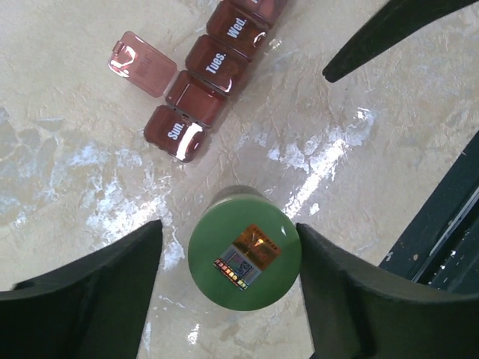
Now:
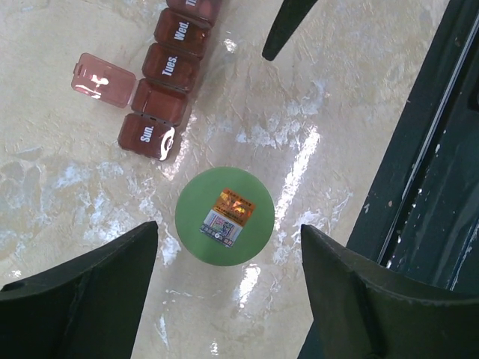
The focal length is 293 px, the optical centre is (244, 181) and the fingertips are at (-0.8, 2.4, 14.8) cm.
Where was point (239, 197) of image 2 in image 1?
[265, 237]
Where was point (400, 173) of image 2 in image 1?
[433, 226]
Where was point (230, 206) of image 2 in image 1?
[254, 245]
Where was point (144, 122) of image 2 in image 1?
[176, 117]
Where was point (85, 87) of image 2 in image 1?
[122, 67]
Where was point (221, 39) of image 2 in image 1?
[275, 44]
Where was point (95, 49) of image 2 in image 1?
[141, 28]
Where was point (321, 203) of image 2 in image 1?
[343, 242]
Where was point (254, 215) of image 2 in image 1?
[277, 260]
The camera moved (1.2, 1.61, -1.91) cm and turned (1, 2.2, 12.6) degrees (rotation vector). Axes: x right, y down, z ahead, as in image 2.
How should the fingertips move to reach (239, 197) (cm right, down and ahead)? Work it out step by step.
Same point in image 1: (265, 237)
Lens distortion: small
With the camera's turn undone = (265, 237) rotated by (-1, -2.2, -12.6) degrees = (266, 237)
Shift in y = 237 - 197 = 40 px
Pixels from centre = 237 - 181 = 56 px
Depth = (focal length * move down - pixels from centre * move ahead) / shift = (293 * 1.61 - 56 * (-1.91)) / 40 = (471.73 - (-106.96)) / 40 = 578.69 / 40 = 14.5 cm
Right of the camera = (x - centre x) * depth / focal length = (239 - 244) * 14.5 / 293 = -0.2 cm
Down from the camera = (y - centre y) * depth / focal length = (197 - 181) * 14.5 / 293 = 0.8 cm
Offset = (right, down, depth) - fingertips = (-0.2, 0.8, 14.5) - (-0.8, 2.4, 14.8) = (0.6, -1.6, -0.3) cm
Would closing now pinch that exact spot? maybe
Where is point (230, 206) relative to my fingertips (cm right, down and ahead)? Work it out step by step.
Same point in image 1: (254, 245)
Lens distortion: small
With the camera's turn undone = (254, 245) rotated by (-1, -2.2, -12.6) degrees = (257, 248)
Shift in y = 248 - 206 = 42 px
Pixels from centre = 248 - 181 = 67 px
Depth = (focal length * move down - pixels from centre * move ahead) / shift = (293 * 1.61 - 67 * (-1.91)) / 42 = (471.73 - (-127.97)) / 42 = 599.7 / 42 = 14.3 cm
Right of the camera = (x - centre x) * depth / focal length = (230 - 244) * 14.3 / 293 = -0.7 cm
Down from the camera = (y - centre y) * depth / focal length = (206 - 181) * 14.3 / 293 = 1.2 cm
Offset = (right, down, depth) - fingertips = (-0.7, 1.2, 14.3) - (-0.8, 2.4, 14.8) = (0.1, -1.2, -0.5) cm
Would closing now pinch that exact spot? maybe
